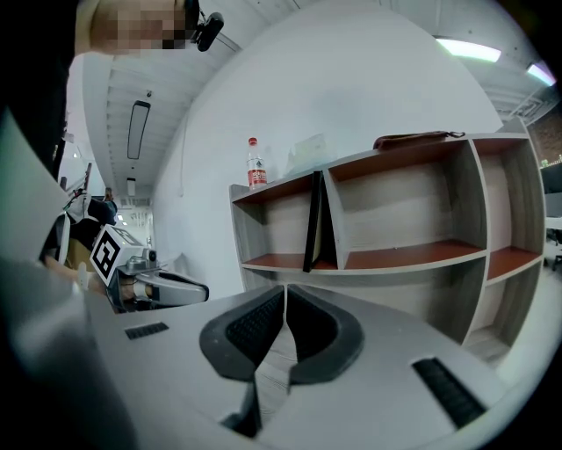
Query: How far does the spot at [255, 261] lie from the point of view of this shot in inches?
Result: roughly 16.5 inches
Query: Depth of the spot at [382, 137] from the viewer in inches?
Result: roughly 6.9 inches
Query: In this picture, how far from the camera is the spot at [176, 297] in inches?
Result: roughly 5.7 inches
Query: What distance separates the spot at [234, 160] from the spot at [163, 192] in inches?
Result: roughly 74.9 inches
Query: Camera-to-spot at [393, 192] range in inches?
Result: roughly 10.9 inches
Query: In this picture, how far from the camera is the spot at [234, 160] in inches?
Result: roughly 24.2 inches
